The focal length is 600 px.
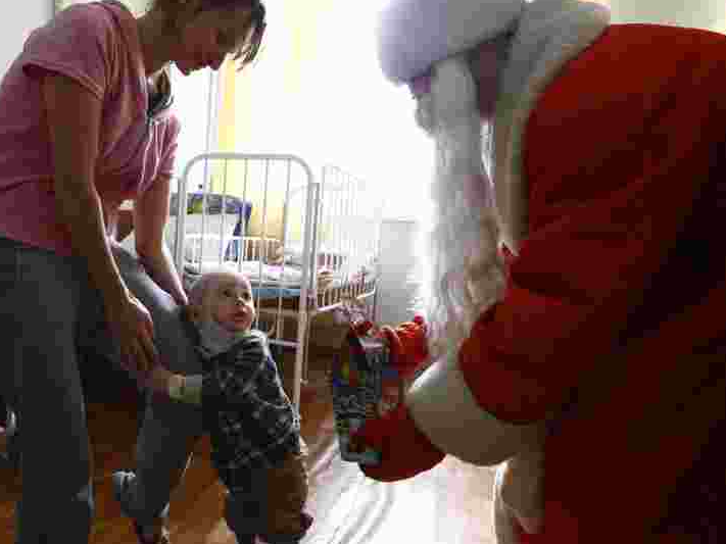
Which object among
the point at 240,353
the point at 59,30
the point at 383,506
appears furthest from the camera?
the point at 383,506

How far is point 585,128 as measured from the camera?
53 centimetres

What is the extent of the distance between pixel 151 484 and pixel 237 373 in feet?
1.08

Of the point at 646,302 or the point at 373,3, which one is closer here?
the point at 646,302

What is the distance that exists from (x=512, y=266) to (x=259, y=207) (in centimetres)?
309

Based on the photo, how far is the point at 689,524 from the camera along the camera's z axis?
540 millimetres

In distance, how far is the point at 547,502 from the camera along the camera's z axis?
0.60 meters

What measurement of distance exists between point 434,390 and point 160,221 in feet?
3.27

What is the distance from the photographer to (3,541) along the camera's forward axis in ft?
4.38

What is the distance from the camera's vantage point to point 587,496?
56cm

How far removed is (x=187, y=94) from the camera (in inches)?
146

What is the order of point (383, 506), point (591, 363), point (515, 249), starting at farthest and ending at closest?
point (383, 506) → point (515, 249) → point (591, 363)

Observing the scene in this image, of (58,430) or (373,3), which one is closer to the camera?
(58,430)

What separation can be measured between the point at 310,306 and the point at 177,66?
1143 millimetres

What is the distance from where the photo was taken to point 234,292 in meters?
1.25

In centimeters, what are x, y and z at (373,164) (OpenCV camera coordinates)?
(6, -62, 356)

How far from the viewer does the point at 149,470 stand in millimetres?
1243

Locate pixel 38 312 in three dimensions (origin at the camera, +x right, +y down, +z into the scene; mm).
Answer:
(-546, 69, 989)

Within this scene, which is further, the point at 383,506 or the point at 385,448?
the point at 383,506

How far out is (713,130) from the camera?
0.51 meters

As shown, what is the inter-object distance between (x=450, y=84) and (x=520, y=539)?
51 cm

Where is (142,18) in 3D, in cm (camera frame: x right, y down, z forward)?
(-41, -47, 113)

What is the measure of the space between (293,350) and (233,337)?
2059 millimetres
